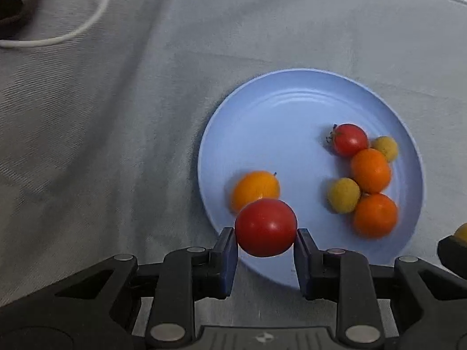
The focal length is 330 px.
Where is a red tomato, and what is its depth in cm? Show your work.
Pixel: (265, 227)
Edge pixels: (235, 227), (296, 227)
Size in the image = 296 - 235 = 61 px
Real size ≈ 2.6 cm
Distance = focal length × real size / size in the image = 330 × 2.6 / 61 = 14.1 cm
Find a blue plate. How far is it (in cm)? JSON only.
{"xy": [273, 124], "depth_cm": 28.8}
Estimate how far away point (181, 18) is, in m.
0.333
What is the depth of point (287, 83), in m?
0.296
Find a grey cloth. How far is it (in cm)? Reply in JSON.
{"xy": [59, 158], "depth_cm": 17.6}
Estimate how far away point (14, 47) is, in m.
0.135
